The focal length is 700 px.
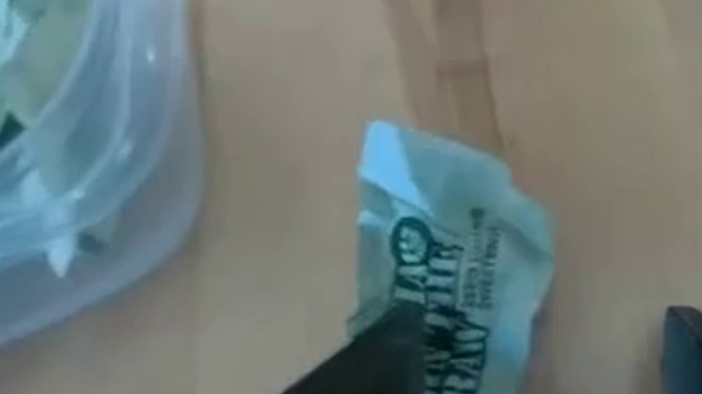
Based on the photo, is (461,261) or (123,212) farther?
(123,212)

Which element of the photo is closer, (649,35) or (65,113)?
(65,113)

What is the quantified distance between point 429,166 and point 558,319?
0.113 feet

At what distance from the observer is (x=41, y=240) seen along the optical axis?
8.8 centimetres

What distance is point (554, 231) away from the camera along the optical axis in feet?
0.371

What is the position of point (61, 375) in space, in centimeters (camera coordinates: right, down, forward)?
(-4.5, 2.9, 12.1)

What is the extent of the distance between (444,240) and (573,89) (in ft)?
0.148

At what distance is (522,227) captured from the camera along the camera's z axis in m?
0.097

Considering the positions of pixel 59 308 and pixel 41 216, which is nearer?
pixel 41 216

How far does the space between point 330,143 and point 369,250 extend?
3.2cm

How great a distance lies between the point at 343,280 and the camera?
118mm

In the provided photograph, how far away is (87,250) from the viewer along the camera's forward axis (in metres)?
0.123

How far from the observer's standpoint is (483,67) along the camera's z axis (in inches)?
5.03

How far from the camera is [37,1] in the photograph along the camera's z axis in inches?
4.70

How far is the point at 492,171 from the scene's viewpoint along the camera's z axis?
0.098 meters

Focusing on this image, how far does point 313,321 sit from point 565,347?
0.041 meters

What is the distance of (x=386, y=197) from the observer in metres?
0.099

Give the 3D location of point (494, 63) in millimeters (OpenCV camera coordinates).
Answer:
(27, -25, 128)

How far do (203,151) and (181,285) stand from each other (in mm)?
25

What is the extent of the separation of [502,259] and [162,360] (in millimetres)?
58

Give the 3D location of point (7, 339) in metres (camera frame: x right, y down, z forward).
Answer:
(-0.054, 0.023, 0.123)
